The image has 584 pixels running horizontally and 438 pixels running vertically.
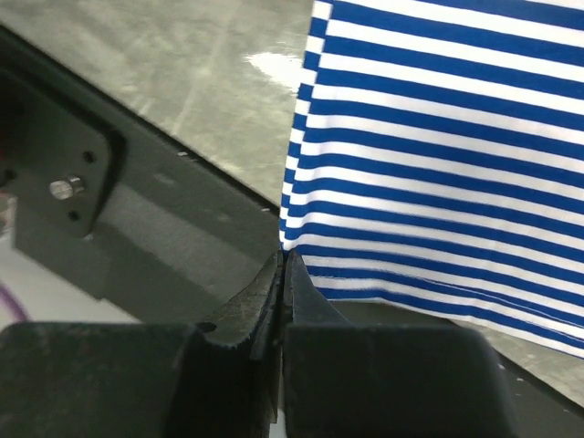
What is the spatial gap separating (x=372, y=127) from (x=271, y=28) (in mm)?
54

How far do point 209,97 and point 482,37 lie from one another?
10.7cm

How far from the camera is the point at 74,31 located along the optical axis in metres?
0.157

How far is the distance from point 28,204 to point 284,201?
14.9cm

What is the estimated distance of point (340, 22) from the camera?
0.128m

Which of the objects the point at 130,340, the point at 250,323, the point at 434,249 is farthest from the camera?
the point at 434,249

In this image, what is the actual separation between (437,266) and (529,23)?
97 millimetres

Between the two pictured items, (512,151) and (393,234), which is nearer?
(512,151)

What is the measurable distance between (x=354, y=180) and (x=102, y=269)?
0.529 ft

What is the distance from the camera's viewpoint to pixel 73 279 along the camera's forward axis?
224mm

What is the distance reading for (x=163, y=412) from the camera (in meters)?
0.030

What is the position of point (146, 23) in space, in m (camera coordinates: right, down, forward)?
(-0.064, -0.081, 0.147)

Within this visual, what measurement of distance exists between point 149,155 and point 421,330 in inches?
6.63

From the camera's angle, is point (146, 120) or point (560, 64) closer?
point (560, 64)

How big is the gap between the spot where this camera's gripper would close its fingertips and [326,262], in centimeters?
2.7

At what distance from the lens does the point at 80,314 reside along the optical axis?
0.240m

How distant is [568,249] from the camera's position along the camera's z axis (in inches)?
5.64

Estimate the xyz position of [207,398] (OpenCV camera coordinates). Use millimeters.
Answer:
(-11, 21, 42)

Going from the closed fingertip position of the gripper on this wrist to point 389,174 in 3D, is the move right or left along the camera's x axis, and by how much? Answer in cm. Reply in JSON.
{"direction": "right", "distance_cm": 4.2}

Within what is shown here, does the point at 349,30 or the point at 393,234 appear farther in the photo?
the point at 393,234

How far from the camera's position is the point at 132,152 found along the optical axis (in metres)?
0.175

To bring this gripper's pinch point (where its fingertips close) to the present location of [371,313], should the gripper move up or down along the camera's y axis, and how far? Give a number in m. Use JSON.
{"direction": "down", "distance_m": 0.030}

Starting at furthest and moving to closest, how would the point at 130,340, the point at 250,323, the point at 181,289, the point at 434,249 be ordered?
the point at 181,289
the point at 434,249
the point at 250,323
the point at 130,340

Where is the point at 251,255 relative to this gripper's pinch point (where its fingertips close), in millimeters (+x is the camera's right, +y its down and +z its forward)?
(-19, 1, 33)

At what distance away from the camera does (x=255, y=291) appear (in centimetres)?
10.0

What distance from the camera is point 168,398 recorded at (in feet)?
0.099

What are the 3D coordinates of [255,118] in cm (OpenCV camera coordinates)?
(-1.9, -4.2, 15.4)
